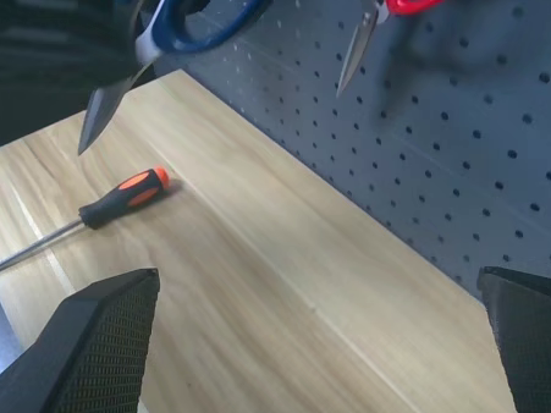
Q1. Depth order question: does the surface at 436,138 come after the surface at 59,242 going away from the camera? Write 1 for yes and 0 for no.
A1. 0

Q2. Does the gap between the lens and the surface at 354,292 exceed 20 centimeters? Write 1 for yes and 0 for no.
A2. 1

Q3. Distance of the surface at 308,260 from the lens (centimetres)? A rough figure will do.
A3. Around 39 centimeters.

